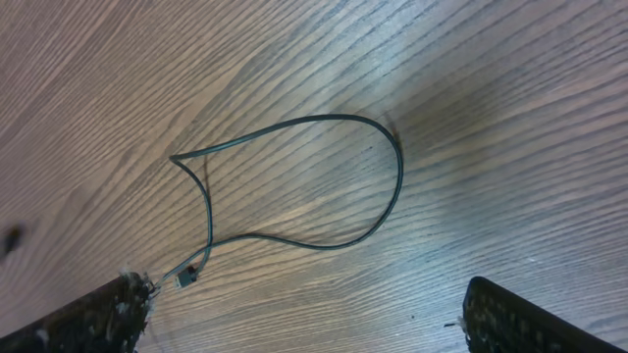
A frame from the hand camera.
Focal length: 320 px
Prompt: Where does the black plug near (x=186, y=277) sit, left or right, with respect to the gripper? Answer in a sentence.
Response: To center on the black plug near (x=186, y=277), the arm must translate left.

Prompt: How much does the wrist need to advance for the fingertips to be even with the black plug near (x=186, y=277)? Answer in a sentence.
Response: The axial distance from the jaws to the black plug near (x=186, y=277) is 181 mm.

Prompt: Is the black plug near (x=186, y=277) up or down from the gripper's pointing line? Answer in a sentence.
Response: To aim directly at the black plug near (x=186, y=277), the end effector must shift, in its own frame, down.

